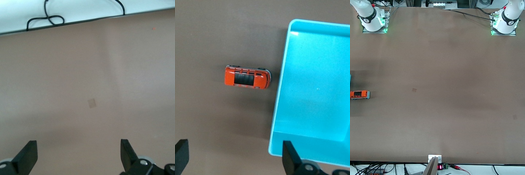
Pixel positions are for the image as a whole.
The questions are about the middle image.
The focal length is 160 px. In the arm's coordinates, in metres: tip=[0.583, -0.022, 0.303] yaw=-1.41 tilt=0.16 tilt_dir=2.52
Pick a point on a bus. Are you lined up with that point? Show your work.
Bus: at (247, 77)
Spot straight below the gripper: (253, 87)
Gap right in the image ≈ -0.013 m
Gap up in the image ≈ 0.024 m
Image right, in the arm's axes = (cos(yaw), sin(yaw)) = (cos(-1.41), sin(-1.41)) = (0.160, -0.987)
Image up, in the arm's axes = (-sin(yaw), cos(yaw)) = (0.987, 0.160)
Move = gap right × image right + gap up × image up = -0.013 × (0.160, -0.987) + 0.024 × (0.987, 0.160) = (0.022, 0.017) m
Target = tip + move = (0.583, -0.022) + (0.022, 0.017) = (0.605, -0.005) m
Distance to move = √(0.022² + 0.017²) = 0.028 m
Lined up (within 0.02 m)? 0.028 ≥ 0.02, so no
